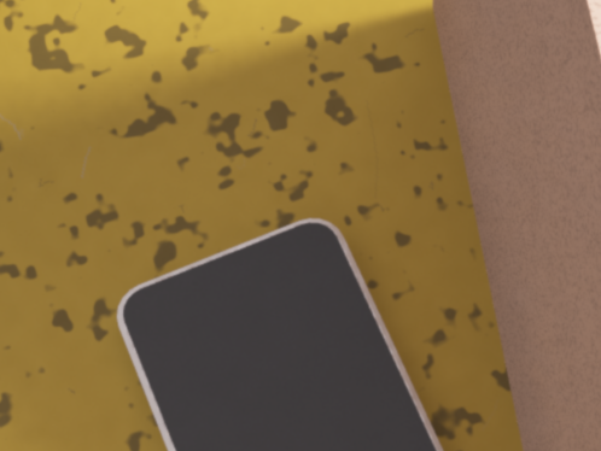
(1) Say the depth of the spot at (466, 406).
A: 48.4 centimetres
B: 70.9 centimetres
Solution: A
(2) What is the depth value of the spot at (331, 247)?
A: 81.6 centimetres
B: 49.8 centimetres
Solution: B
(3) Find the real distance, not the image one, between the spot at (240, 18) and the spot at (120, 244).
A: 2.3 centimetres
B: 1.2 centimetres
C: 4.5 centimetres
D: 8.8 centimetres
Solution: D
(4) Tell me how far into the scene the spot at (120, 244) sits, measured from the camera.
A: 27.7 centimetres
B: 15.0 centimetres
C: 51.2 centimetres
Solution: C
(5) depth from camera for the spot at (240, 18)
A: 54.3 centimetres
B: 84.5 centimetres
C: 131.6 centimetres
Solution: A
